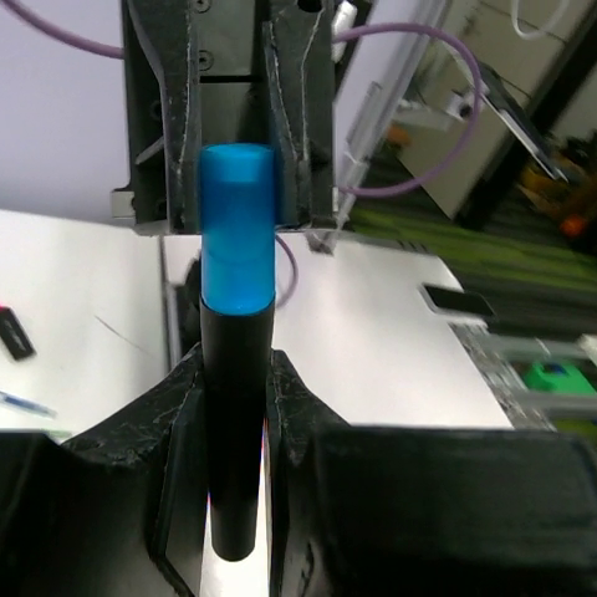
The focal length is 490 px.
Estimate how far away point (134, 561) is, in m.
0.047
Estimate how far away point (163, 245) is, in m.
0.784
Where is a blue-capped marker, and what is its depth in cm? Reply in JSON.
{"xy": [238, 179], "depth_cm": 9.6}
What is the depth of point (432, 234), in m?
3.123
